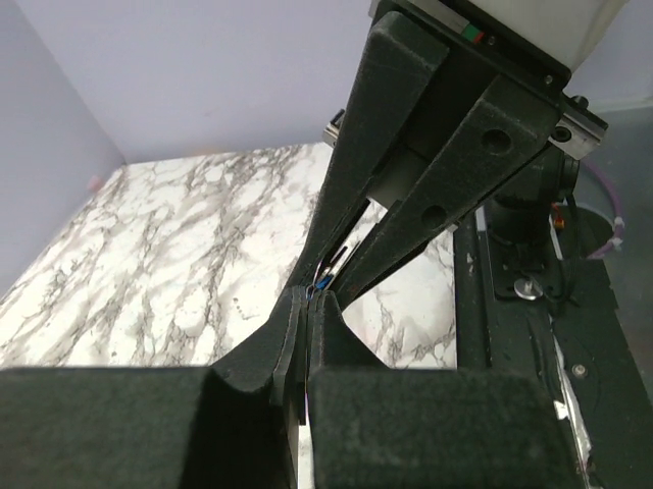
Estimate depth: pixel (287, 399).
about 3.1 in
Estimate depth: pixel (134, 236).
about 26.8 in
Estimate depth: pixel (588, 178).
about 20.9 in
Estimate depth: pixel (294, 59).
about 26.9 in
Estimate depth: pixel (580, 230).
about 18.3 in
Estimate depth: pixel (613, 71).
about 23.6 in
